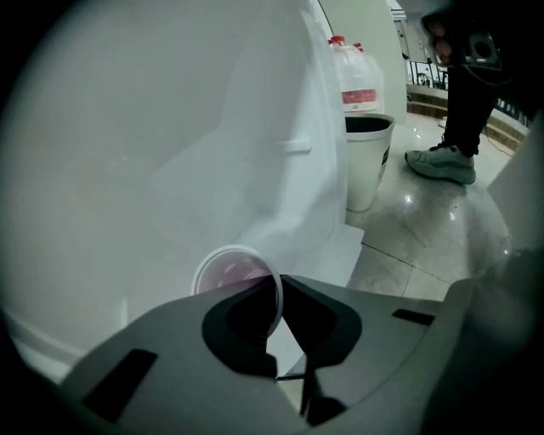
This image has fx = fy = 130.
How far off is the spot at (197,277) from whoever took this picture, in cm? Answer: 11.3
